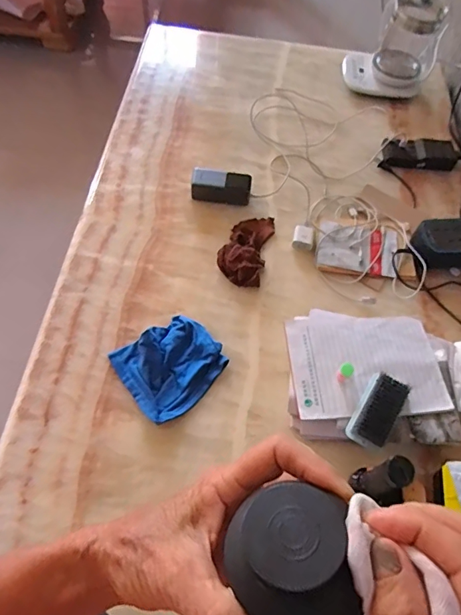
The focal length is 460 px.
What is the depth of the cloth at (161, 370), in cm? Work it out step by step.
Opposite edges: (134, 400), (220, 343)
Physical size across the line of sight: about 18.1 cm
Size in pixels = sqrt((220 - 134)^2 + (400 - 343)^2) = 103 px
Distance = focal length * physical size / size in pixels = 460 * 18.1 / 103 = 80.8 cm
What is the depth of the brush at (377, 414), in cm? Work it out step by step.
Opposite edges: (395, 379), (360, 445)
Physical size across the line of sight: about 12.0 cm
Size in pixels = sqrt((395 - 360)^2 + (445 - 379)^2) = 75 px
Distance = focal length * physical size / size in pixels = 460 * 12.0 / 75 = 73.6 cm
